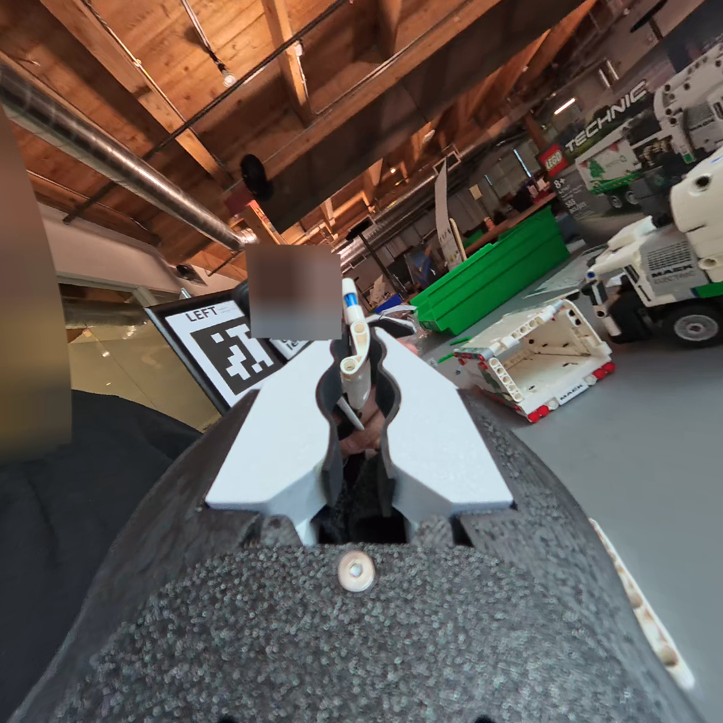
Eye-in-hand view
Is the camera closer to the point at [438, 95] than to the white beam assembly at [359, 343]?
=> nope
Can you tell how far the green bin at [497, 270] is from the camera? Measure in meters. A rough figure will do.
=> I'd say 0.58 meters.
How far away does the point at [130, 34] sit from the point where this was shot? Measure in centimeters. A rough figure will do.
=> Depth: 217 centimeters.
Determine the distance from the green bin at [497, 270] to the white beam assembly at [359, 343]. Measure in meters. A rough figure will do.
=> About 0.54 meters apart.
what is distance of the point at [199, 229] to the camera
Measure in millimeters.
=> Around 3216 millimeters.
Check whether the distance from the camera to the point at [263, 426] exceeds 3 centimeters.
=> yep
